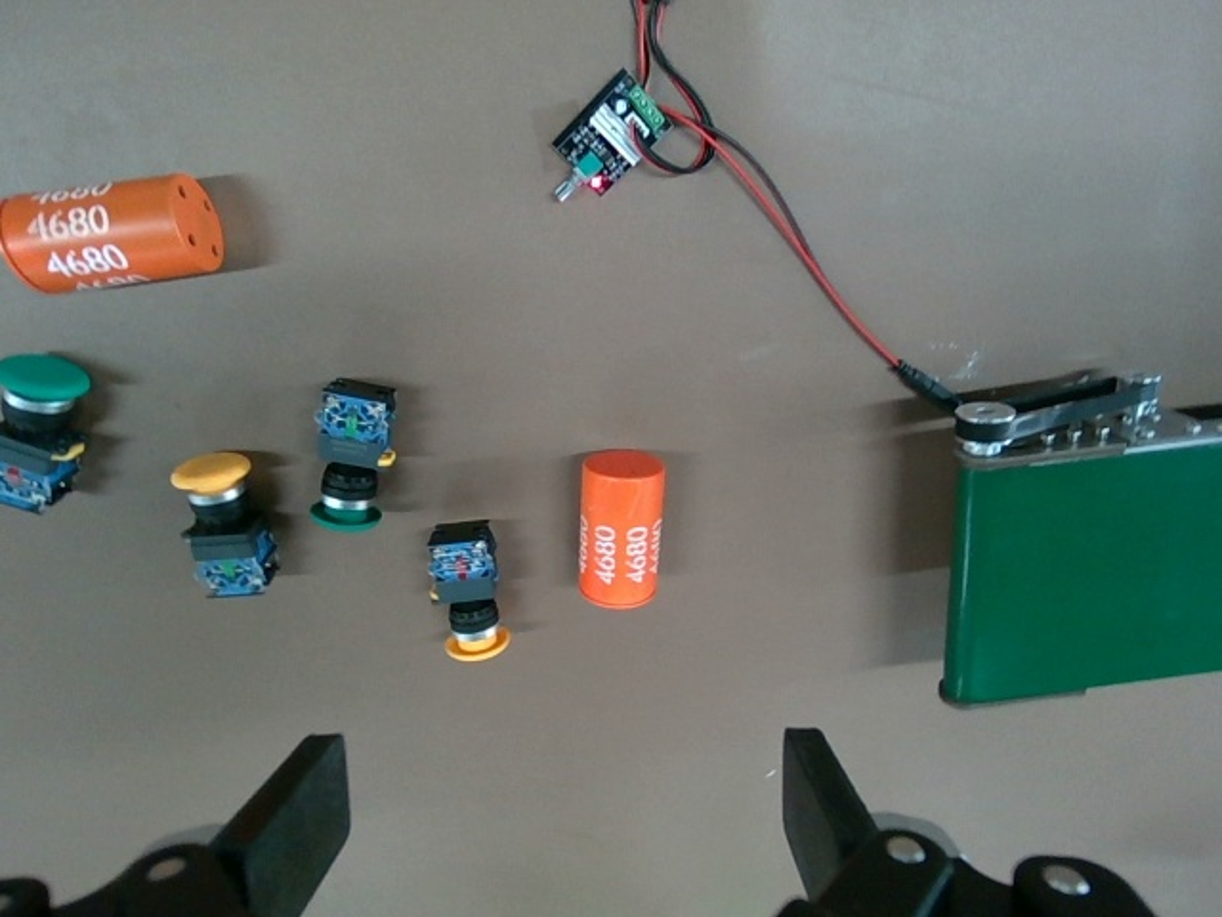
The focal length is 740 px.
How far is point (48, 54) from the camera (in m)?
0.340
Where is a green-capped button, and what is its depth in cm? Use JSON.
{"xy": [35, 377], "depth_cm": 37.2}
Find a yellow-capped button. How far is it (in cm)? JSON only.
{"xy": [214, 472], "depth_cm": 39.5}
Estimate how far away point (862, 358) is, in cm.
41.9
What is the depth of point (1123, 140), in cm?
38.3
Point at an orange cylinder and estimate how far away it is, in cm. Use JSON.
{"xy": [117, 234], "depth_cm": 33.2}
